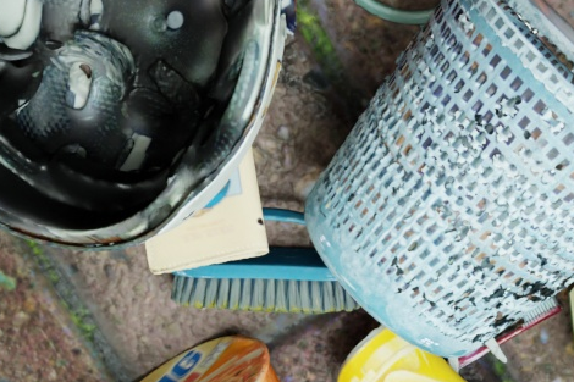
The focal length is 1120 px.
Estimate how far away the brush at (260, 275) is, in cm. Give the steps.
Edges: (171, 297), (357, 304)
True size across the line of sight ≈ 13.1 cm
Size in pixels = √((357 - 171)² + (304 - 297)²) = 186 px
Depth = focal length · true size / size in pixels = 1120 · 13.1 / 186 = 78.9 cm
